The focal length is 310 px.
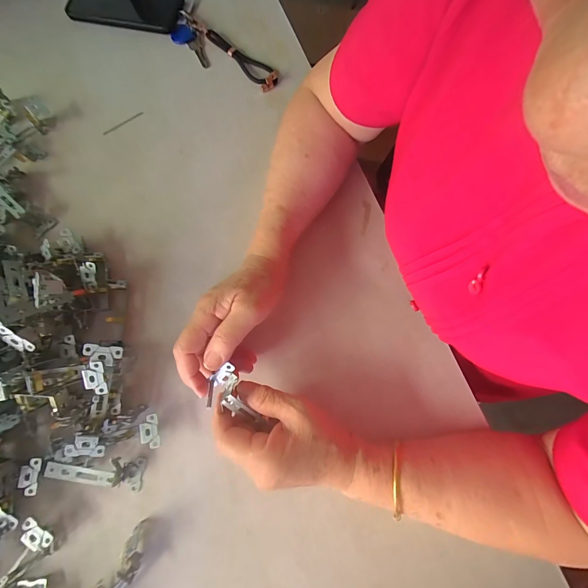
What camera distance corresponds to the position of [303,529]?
316mm

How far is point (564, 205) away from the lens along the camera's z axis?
17.4 cm

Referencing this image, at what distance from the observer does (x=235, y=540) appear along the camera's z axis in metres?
0.31

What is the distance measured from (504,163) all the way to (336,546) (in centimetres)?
37.1

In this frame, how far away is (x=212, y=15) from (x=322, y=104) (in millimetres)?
297

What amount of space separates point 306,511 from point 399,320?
0.23 meters

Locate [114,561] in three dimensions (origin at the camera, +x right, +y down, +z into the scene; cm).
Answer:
(-17.8, 26.3, 30.8)

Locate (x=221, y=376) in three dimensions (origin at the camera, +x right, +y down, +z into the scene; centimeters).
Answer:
(-7.0, 7.8, 29.4)

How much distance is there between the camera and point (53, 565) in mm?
309

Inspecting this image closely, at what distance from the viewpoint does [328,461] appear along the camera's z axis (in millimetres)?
269

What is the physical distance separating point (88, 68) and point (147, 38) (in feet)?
0.42

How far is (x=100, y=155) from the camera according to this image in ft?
1.34

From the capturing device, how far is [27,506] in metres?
0.32

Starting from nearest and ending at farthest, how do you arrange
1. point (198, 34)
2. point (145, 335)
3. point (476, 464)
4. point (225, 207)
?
point (476, 464) → point (145, 335) → point (225, 207) → point (198, 34)

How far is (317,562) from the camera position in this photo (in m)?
0.31

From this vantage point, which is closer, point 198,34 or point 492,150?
point 492,150

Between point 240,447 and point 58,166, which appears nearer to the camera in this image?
point 240,447

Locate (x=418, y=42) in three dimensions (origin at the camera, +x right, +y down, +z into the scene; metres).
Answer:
(0.091, -0.184, 0.220)

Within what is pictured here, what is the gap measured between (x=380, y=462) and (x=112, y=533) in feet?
0.91

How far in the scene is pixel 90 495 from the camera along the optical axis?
32.2 centimetres

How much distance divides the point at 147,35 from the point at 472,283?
565 millimetres

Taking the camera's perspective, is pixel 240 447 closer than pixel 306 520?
Yes

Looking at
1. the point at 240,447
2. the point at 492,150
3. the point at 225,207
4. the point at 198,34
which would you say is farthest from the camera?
the point at 198,34
